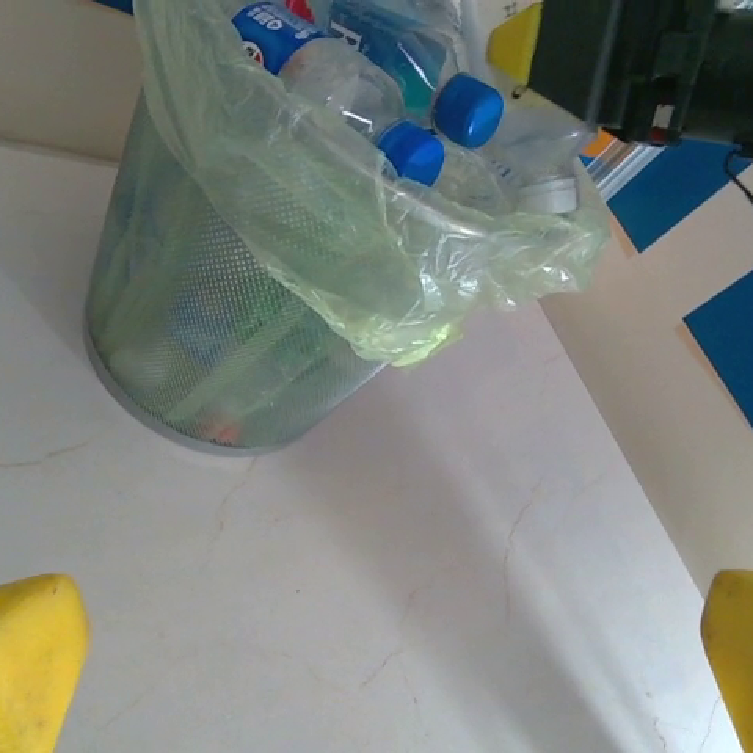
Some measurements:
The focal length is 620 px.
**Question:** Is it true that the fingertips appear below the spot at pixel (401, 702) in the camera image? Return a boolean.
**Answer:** False

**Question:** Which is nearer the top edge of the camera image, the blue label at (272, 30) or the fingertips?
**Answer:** The blue label at (272, 30)

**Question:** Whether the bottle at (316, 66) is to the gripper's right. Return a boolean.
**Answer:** False

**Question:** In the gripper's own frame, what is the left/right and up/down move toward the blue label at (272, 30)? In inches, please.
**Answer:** 2.0in to the left; 3.6in up

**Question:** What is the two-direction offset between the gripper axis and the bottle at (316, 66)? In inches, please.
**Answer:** 1.2in to the left; 3.0in up

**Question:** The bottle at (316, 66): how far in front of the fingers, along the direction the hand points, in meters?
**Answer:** 0.224m

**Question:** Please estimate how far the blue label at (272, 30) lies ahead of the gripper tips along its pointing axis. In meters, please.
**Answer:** 0.237m

